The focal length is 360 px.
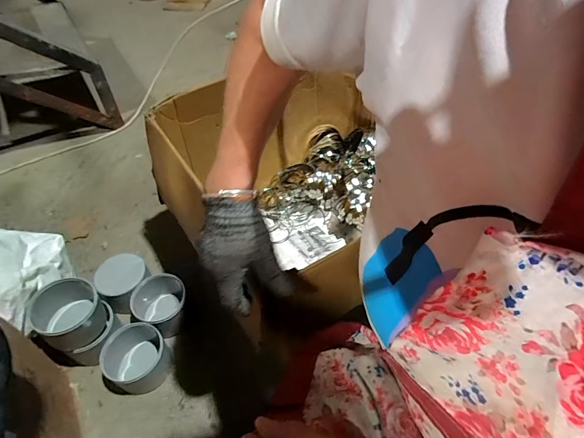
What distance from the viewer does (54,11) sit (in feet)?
4.791

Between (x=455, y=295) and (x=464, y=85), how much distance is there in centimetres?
9.0

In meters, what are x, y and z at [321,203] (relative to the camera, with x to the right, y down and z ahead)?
(0.076, -0.041, 0.914)

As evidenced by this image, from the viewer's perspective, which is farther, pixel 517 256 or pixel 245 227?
pixel 245 227

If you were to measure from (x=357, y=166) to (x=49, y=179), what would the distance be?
0.910 m

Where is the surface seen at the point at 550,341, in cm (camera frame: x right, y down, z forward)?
(10.2, 4.9, 14.2)

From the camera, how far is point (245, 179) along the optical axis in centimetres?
36.5

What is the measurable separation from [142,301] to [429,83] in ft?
2.525

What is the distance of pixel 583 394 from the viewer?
13.8cm

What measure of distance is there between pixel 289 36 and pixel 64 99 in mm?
1100

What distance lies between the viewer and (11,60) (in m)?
1.074

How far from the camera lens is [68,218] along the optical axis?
0.963m

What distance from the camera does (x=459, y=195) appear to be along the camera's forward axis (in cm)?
17.0

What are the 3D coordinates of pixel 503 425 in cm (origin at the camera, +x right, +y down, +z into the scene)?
(10.0, 9.7, 16.9)

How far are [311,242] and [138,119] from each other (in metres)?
0.779

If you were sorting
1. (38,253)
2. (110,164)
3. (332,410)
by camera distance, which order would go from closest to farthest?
(332,410)
(38,253)
(110,164)

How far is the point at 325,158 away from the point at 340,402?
0.767 m

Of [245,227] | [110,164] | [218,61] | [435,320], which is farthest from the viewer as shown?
[218,61]

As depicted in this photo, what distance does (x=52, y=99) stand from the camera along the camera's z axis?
3.515 feet

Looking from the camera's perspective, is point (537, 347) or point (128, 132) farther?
point (128, 132)

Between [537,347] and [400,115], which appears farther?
[400,115]

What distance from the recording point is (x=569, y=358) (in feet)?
0.449

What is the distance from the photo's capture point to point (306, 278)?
0.431 meters
